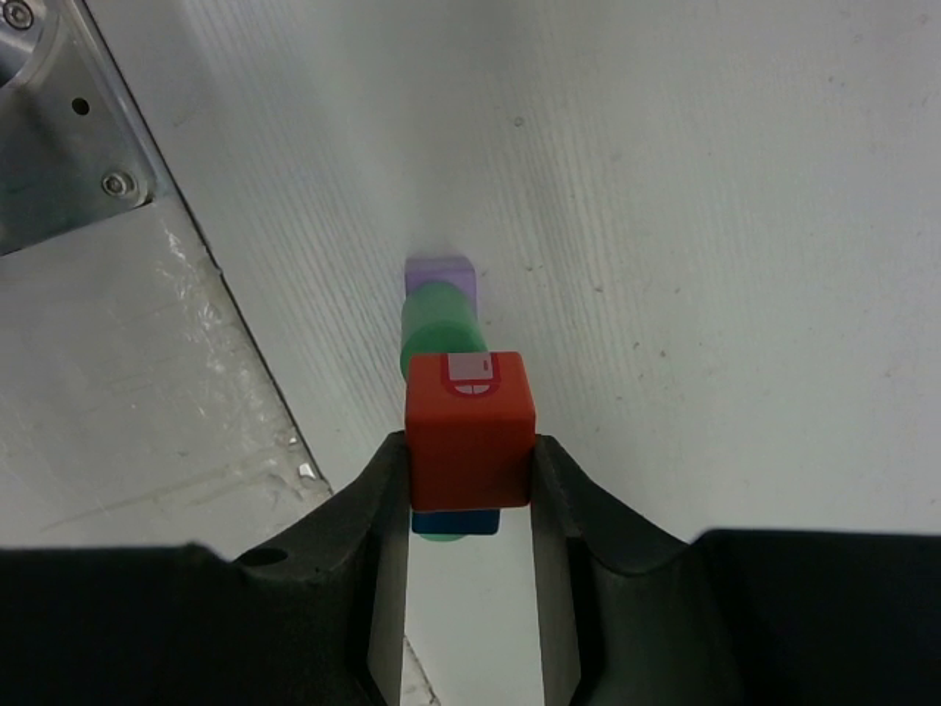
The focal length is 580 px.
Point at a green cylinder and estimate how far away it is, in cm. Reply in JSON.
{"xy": [434, 316], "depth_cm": 19.1}
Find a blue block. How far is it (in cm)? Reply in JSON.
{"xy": [453, 521], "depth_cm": 15.3}
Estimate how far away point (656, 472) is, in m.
0.321
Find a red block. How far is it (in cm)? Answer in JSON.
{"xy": [468, 419], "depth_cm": 13.4}
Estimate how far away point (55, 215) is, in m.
0.228
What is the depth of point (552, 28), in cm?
23.6
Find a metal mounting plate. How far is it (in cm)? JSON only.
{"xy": [66, 140], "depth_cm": 21.9}
